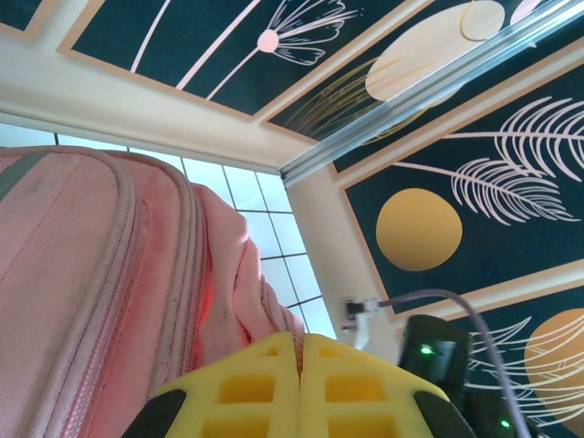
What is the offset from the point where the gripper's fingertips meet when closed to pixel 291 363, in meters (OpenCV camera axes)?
(-0.001, -0.005, -0.020)

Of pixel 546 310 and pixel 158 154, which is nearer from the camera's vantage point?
pixel 158 154

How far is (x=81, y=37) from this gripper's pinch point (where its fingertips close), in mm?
429

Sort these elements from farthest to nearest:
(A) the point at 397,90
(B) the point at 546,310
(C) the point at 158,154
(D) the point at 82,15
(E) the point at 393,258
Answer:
(E) the point at 393,258 → (A) the point at 397,90 → (B) the point at 546,310 → (C) the point at 158,154 → (D) the point at 82,15

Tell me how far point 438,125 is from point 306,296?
449mm

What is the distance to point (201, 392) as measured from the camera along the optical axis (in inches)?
2.49

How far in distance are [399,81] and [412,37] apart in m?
0.127

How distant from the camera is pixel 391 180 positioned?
0.806m

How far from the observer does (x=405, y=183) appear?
788mm

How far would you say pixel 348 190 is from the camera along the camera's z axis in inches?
33.93

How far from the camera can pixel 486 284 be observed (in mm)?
700

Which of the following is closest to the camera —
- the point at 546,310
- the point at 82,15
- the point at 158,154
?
the point at 82,15

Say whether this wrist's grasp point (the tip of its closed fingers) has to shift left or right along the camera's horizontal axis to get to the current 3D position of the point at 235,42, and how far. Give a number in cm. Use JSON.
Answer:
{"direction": "left", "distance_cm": 7.2}

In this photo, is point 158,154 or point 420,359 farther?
point 158,154

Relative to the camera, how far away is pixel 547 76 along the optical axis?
0.638 meters

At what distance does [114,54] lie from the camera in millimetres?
413

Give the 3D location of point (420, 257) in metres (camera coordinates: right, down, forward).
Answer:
(0.278, 0.079, 0.771)

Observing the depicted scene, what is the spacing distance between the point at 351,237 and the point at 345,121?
0.874 ft

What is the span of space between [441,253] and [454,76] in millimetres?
356

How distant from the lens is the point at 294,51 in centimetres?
51.9

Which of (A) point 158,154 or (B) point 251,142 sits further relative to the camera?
(B) point 251,142

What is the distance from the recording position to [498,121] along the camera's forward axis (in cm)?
68.5

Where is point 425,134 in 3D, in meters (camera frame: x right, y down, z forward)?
(0.287, -0.183, 0.762)

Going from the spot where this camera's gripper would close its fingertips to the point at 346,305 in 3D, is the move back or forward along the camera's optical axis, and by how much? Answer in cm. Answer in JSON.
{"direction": "forward", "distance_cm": 38.1}

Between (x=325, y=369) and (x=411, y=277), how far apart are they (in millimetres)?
760

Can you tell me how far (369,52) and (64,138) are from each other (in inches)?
18.40

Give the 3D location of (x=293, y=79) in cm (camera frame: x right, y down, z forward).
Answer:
(0.5, -22.9, 58.3)
